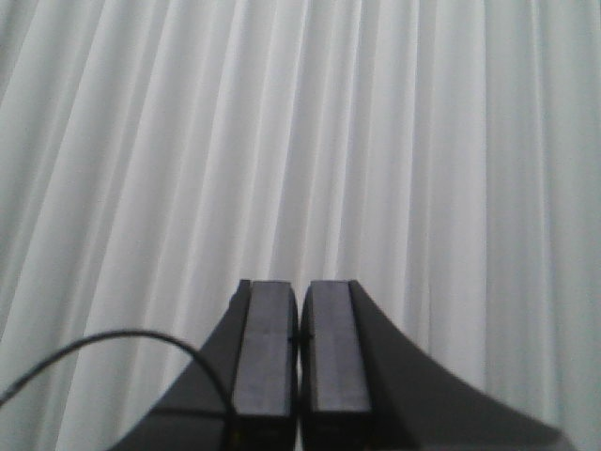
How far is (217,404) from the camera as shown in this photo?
0.069 metres

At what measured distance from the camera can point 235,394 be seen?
7.4 centimetres

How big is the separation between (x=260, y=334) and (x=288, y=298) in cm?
1.7

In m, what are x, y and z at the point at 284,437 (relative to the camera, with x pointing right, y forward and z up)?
(-0.003, 0.072, -0.036)

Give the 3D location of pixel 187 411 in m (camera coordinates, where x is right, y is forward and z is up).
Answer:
(-0.017, 0.068, -0.030)

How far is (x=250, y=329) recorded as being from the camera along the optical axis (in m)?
0.093

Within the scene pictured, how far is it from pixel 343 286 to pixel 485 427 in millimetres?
56

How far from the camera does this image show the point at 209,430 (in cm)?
6.3

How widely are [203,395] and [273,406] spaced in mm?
11

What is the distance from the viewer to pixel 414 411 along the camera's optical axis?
0.064m

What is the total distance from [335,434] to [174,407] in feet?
0.086

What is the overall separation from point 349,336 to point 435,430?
3.4cm

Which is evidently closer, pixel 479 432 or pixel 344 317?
pixel 479 432

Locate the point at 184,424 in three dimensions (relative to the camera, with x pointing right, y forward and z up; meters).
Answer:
(-0.016, 0.065, -0.031)

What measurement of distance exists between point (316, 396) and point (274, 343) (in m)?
0.016

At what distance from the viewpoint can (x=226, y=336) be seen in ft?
0.292

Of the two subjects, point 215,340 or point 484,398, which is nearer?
point 484,398

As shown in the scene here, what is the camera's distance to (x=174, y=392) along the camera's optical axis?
0.239 ft

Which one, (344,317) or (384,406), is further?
(344,317)

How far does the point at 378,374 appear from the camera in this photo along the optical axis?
7.4 centimetres

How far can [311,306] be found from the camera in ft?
0.344
